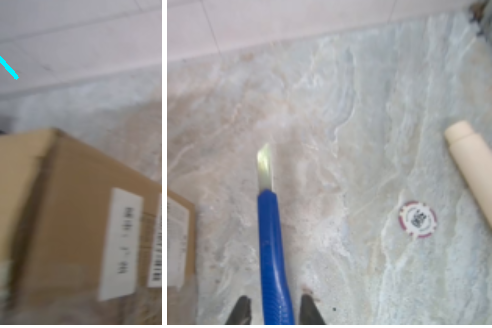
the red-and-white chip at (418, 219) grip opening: 42 mm
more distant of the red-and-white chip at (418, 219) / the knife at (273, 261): the red-and-white chip
